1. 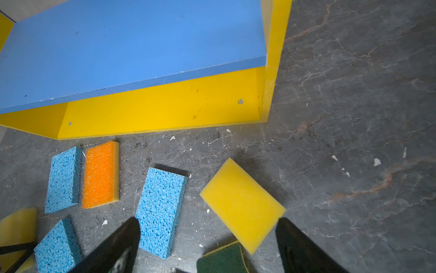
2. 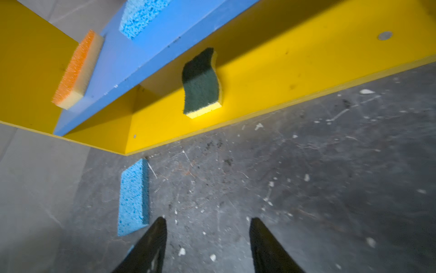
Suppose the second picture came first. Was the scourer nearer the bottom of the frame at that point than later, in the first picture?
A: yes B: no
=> B
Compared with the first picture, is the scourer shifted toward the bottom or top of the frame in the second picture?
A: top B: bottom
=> A
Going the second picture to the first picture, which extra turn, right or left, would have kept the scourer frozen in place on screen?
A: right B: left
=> B
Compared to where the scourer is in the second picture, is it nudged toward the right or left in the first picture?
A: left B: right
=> A
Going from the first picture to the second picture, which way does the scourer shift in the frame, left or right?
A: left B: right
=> B
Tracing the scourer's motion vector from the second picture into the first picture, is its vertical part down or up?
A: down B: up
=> A
